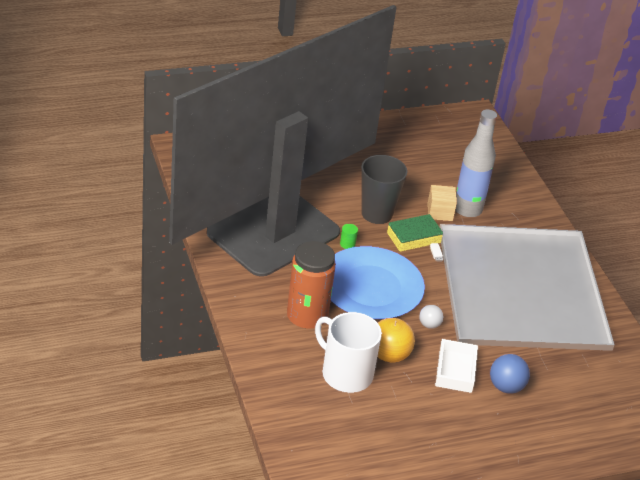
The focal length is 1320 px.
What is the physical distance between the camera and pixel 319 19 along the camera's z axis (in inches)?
173.39

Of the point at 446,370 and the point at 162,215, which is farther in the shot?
the point at 162,215

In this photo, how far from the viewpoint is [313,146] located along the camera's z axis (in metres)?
2.459

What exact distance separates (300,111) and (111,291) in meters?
1.146

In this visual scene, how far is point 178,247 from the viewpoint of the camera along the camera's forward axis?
9.706 ft

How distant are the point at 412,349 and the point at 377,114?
508 millimetres

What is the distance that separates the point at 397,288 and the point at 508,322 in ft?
0.697

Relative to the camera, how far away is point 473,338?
2.350 metres

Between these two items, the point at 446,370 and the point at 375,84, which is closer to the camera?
the point at 446,370

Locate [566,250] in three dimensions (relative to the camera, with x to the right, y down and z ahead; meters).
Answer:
(0.481, 0.020, 2.576)

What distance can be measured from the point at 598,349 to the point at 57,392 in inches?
51.91

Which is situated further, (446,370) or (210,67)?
(210,67)

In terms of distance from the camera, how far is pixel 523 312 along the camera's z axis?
243.1 cm

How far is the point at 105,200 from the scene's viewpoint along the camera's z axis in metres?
3.601

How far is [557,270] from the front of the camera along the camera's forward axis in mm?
2529

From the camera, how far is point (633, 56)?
153.23 inches

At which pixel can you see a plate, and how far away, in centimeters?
(375,282), 245.1 centimeters

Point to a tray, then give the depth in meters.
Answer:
(456,366), 2.310 meters

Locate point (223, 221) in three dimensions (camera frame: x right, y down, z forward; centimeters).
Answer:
(-18.5, -3.5, 252.9)
